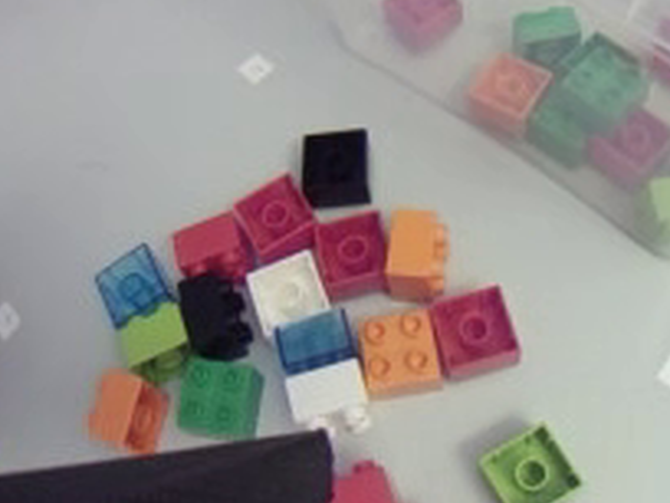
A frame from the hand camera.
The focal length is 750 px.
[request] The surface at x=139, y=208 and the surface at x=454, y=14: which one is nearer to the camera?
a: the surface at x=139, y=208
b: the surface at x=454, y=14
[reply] b
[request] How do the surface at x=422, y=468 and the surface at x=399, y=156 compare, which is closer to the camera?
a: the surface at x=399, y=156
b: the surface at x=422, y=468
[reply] b
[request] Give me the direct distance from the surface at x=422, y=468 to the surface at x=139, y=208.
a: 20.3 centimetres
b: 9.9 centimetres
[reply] a
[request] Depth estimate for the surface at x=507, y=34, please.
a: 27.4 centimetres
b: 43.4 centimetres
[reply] a
